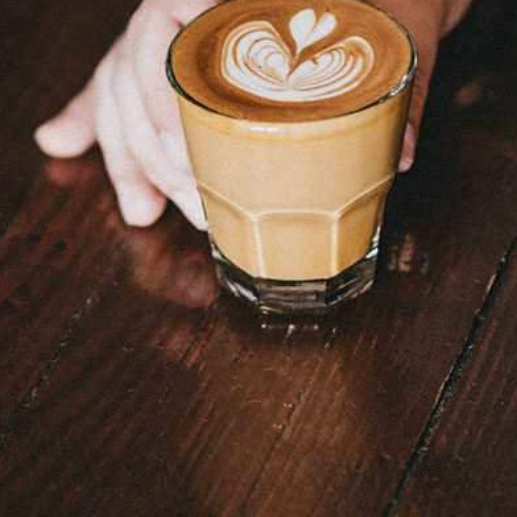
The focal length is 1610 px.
Prompt: width of the glass cup?
(A) 14.2 centimeters
(B) 7.9 centimeters
Response: B

Prompt: Based on this photo, what's the distance between the glass cup @ (296, 195) and the glass base @ (297, 289)?
(A) 5.1 centimeters
(B) 7.3 centimeters
Response: A

Prompt: Length of the glass base?
(A) 1.1 centimeters
(B) 2.3 centimeters
(C) 4.7 centimeters
Response: C

Prompt: how far away is the glass cup from the camera in this shot
(A) 76.3 centimeters
(B) 46.6 centimeters
Response: B

Prompt: What's the distance to the glass base from the camera position?
(A) 14.6 centimeters
(B) 27.2 centimeters
(C) 50.6 centimeters
(D) 7.8 centimeters
Response: C

Prompt: From where this photo was taken, how far away is the coffee @ (294, 139)?
(A) 44.4 centimeters
(B) 95.5 centimeters
(C) 20.6 centimeters
(D) 9.6 centimeters
Response: A

